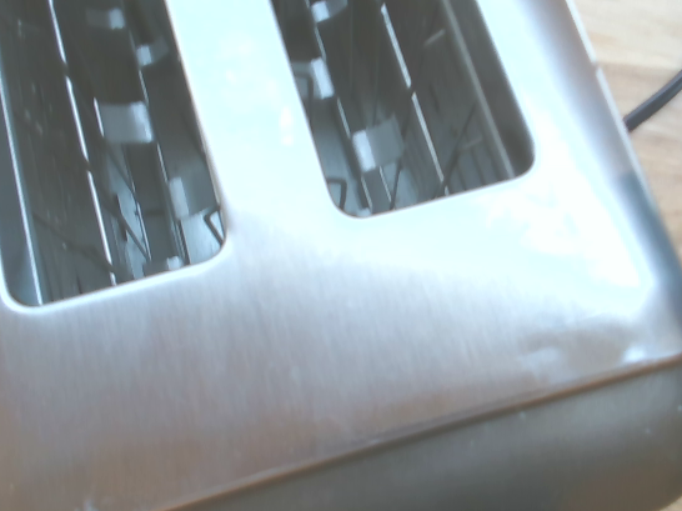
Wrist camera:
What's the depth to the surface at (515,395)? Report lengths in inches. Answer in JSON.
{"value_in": 5.1}
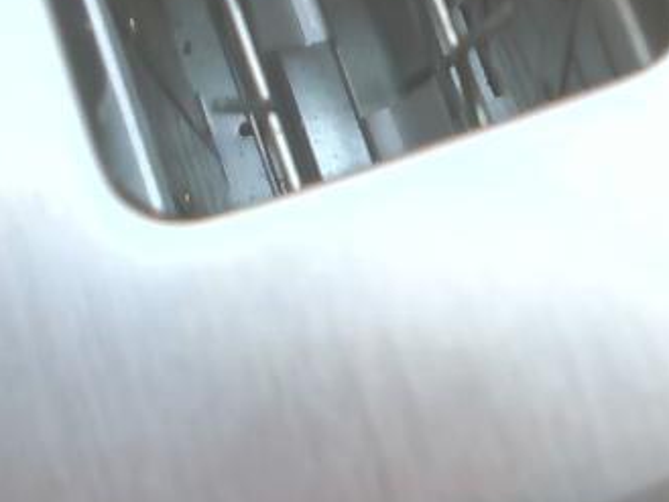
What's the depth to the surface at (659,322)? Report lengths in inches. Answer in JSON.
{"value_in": 3.0}
